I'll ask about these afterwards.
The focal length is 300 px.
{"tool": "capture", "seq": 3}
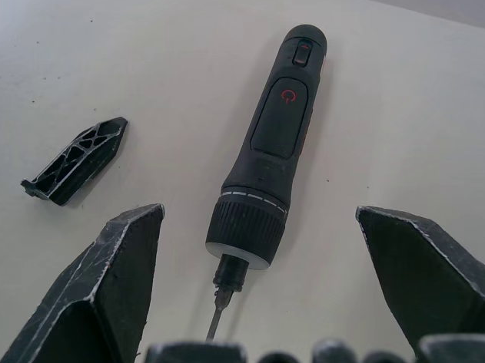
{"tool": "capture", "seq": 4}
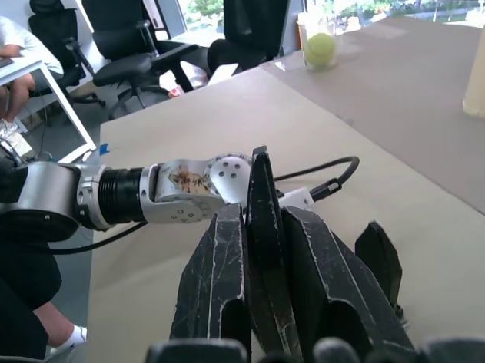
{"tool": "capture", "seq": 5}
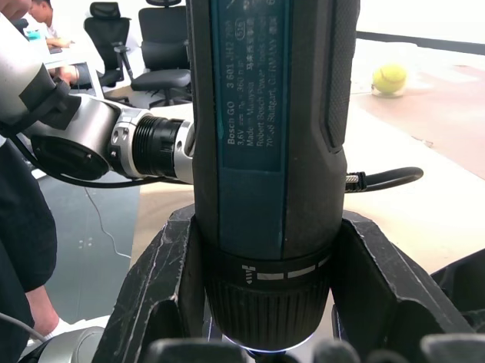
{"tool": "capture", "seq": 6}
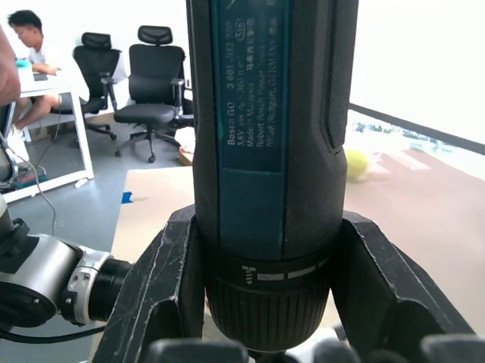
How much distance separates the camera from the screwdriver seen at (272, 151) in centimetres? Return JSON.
{"value_cm": 6.2}
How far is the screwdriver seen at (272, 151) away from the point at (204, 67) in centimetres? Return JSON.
{"value_cm": 2.2}
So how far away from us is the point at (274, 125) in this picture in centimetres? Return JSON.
{"value_cm": 6.1}
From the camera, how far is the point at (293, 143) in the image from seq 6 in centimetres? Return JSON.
{"value_cm": 6.1}
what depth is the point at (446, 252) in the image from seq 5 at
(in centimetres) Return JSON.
{"value_cm": 24.6}
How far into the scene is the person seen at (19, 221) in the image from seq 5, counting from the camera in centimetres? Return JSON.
{"value_cm": 69.3}
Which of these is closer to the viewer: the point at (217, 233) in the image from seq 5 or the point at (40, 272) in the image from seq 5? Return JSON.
{"value": "point at (217, 233) in the image from seq 5"}
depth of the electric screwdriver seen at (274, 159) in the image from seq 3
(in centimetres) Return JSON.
{"value_cm": 15.5}
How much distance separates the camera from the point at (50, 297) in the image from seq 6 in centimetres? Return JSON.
{"value_cm": 24.2}
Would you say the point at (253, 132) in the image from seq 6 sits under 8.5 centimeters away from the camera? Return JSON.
{"value": true}
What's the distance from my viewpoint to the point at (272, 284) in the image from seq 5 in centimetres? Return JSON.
{"value_cm": 7.3}
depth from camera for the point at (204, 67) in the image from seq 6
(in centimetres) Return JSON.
{"value_cm": 6.2}
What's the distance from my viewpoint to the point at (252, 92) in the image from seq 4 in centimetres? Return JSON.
{"value_cm": 60.6}
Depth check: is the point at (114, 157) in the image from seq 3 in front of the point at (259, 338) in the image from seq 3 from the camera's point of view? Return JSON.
{"value": false}
